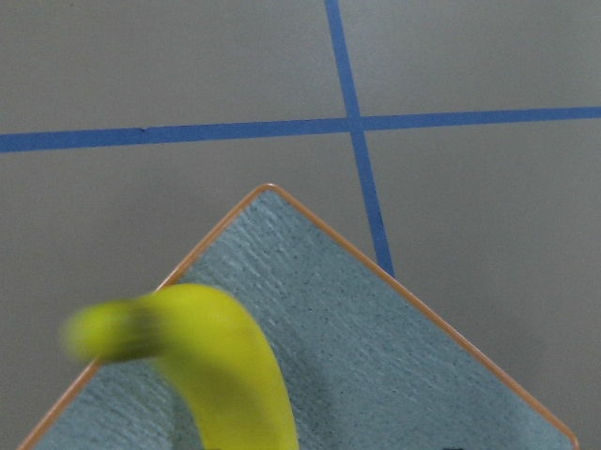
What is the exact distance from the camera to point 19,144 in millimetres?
227

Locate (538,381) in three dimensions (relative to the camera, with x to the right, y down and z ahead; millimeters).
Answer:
(160, 104, 292)

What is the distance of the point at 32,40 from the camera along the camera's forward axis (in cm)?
23.9

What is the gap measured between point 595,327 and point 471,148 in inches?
6.25

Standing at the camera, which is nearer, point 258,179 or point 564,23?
point 258,179

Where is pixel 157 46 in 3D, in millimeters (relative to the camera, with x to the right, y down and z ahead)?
(-85, -108, 260)

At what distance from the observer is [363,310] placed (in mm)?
210

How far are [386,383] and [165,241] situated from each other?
13.7 centimetres

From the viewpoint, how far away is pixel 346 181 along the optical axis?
279mm

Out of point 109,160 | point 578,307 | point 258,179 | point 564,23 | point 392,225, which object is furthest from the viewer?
point 564,23

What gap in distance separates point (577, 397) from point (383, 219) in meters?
0.184

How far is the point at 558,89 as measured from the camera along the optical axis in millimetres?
352

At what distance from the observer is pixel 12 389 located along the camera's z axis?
20.5 cm

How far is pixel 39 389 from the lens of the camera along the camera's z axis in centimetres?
20.9

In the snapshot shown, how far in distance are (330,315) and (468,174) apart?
0.544 feet

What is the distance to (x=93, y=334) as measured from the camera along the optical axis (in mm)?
154

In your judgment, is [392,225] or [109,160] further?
[392,225]

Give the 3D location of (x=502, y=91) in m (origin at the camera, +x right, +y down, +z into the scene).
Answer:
(0.155, -0.104, 0.334)

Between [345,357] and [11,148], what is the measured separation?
201 mm

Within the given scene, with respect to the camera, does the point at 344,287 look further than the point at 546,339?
No

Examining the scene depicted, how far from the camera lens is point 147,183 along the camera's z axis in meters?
0.243

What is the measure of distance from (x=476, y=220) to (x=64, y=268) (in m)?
0.257

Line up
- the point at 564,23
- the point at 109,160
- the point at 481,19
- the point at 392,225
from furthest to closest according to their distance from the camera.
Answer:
the point at 564,23 > the point at 481,19 > the point at 392,225 > the point at 109,160
